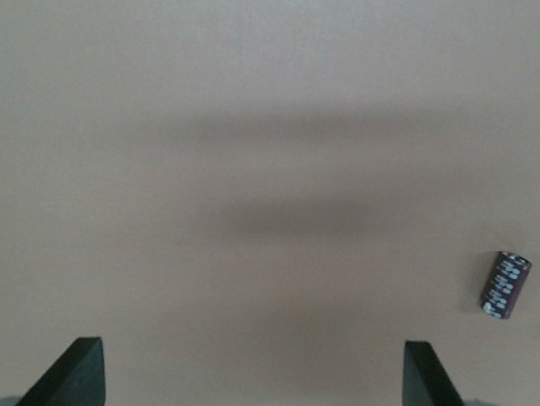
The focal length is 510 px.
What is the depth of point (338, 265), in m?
0.52
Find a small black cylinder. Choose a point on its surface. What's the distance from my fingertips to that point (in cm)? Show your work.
Where the fingertips would meet: at (258, 353), depth ~ 16.4 cm
Small black cylinder: at (505, 283), depth ~ 49.8 cm
Forward = object depth - fingertip depth = 49.8 - 16.4 = 33.4 cm
Right of the fingertips ~ 21.9 cm
Down from the fingertips ~ 5.4 cm
Total distance = sqrt(forward**2 + right**2 + down**2) = sqrt(33.4**2 + 21.9**2 + 5.4**2) = 40.3 cm
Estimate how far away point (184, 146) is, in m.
0.49
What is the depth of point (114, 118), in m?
0.49
